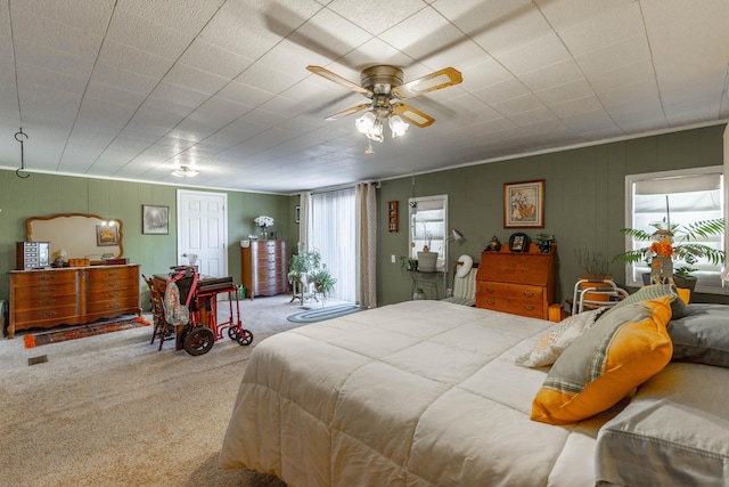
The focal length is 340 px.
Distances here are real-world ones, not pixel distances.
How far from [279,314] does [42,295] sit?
131 inches

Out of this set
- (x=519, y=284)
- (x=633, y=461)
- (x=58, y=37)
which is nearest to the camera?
(x=633, y=461)

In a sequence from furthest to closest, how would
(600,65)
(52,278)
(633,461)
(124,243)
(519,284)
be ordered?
1. (124,243)
2. (52,278)
3. (519,284)
4. (600,65)
5. (633,461)

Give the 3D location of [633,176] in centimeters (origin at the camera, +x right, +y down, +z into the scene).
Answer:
(288, -72, 364)

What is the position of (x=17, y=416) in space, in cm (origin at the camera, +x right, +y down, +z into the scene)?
(-264, 132, 259)

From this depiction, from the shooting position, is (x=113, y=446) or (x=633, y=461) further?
(x=113, y=446)

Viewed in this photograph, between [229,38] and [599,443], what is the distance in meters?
2.28

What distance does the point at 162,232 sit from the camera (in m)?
6.55

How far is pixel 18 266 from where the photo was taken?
5.05m

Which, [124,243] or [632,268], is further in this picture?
[124,243]

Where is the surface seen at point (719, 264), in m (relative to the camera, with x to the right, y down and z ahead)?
(3.39, 0.20, 3.26)

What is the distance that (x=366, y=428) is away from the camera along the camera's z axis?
1.29 meters

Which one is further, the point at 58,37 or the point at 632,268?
the point at 632,268

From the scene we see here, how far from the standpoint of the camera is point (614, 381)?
1002mm

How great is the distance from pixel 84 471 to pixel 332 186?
18.7 ft

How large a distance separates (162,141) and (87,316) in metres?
3.35

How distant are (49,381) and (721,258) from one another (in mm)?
6282

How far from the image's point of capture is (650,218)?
3.60 m

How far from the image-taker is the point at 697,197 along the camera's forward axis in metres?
3.35

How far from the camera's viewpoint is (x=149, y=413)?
264 centimetres

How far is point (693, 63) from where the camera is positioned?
2.09 meters

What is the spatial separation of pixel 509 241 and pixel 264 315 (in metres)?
4.10

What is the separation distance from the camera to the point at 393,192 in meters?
6.07
